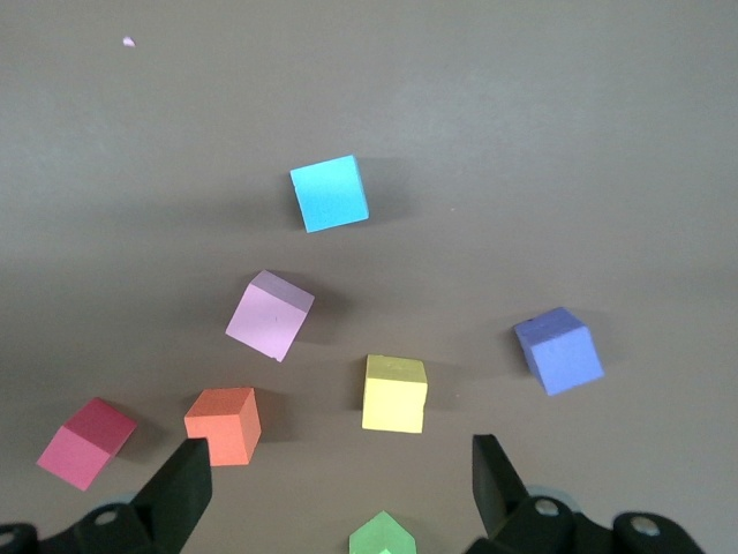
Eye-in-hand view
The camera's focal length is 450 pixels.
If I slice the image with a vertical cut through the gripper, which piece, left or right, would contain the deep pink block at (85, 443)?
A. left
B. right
A. left

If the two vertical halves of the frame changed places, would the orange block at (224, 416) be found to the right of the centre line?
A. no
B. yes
B. yes

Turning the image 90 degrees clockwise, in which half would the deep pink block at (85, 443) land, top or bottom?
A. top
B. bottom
A. top

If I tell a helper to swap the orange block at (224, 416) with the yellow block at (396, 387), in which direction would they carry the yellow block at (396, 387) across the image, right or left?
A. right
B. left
B. left

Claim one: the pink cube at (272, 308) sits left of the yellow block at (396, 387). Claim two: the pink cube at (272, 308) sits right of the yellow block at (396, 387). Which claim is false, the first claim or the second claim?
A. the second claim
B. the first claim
A. the second claim

